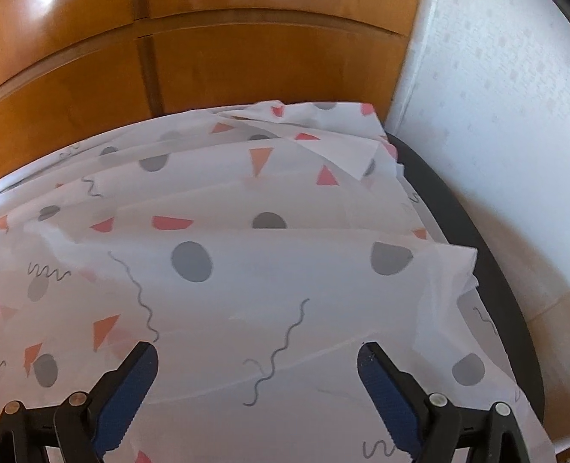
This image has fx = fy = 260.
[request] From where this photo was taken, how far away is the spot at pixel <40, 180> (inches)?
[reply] 9.1 inches
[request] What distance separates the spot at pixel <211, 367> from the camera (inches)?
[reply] 6.1 inches
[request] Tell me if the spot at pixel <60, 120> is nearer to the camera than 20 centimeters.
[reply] No
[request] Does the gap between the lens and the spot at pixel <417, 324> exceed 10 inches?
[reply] No
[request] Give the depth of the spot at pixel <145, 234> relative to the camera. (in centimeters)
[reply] 18.2 centimeters
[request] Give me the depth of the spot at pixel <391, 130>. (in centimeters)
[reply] 45.2 centimeters
